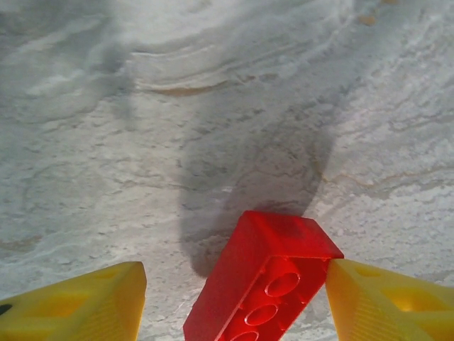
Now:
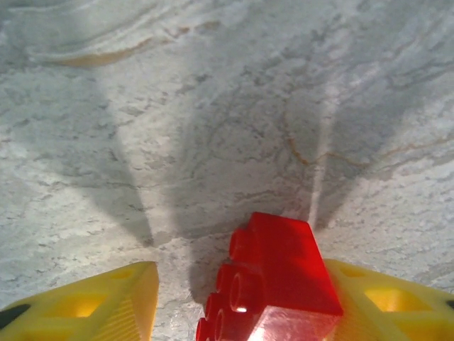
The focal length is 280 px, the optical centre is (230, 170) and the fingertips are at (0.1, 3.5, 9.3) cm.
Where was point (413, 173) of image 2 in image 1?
[405, 195]
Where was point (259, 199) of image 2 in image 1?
[286, 207]
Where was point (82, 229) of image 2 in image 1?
[138, 221]
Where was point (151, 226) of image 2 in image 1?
[196, 224]
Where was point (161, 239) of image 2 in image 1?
[202, 235]
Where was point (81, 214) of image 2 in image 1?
[141, 209]
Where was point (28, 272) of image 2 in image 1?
[82, 257]
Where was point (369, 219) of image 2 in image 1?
[370, 230]
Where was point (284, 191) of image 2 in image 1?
[306, 202]
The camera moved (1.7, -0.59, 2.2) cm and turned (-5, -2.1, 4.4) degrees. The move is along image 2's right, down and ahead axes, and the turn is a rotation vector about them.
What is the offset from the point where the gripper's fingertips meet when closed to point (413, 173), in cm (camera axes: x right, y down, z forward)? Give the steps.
In image 1: (405, 195)
Lens distortion: small
Without the rotation = (405, 195) rotated by (5, 2.1, -4.4) degrees = (420, 157)
Parallax in y = 157 - 173 = -16 px
Pixels from centre = 157 - 170 = -13 px
Depth = (focal length * move down - pixels from centre * move ahead) / parallax = (280 * (-0.59) - (-13) * 2.2) / (-16) = (-165.2 - (-28.6)) / (-16) = -136.6 / (-16) = 8.5 cm
Right of the camera = (x - centre x) * depth / focal length = (413 - 230) * 8.5 / 280 = 5.6 cm
Down from the camera = (y - centre y) * depth / focal length = (173 - 170) * 8.5 / 280 = 0.1 cm
From the fingertips = (right, down, depth) - fingertips = (5.6, 0.1, 8.5) - (0.1, 3.5, 9.3) = (5.5, -3.4, -0.8) cm
Between the fingers? no
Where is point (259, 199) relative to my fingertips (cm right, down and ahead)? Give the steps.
In image 1: (286, 207)
Lens distortion: small
Without the rotation = (286, 207) rotated by (5, 2.1, -4.4) degrees = (298, 178)
Parallax in x = 298 - 259 = 39 px
Pixels from centre = 298 - 230 = 68 px
Depth = (focal length * move right - pixels from centre * move ahead) / parallax = (280 * 1.7 - 68 * 2.2) / 39 = (476 - 149.6) / 39 = 326.4 / 39 = 8.4 cm
Right of the camera = (x - centre x) * depth / focal length = (259 - 230) * 8.4 / 280 = 0.9 cm
Down from the camera = (y - centre y) * depth / focal length = (199 - 170) * 8.4 / 280 = 0.9 cm
From the fingertips = (right, down, depth) - fingertips = (0.9, 0.9, 8.4) - (0.1, 3.5, 9.3) = (0.8, -2.6, -0.9) cm
Between the fingers? no
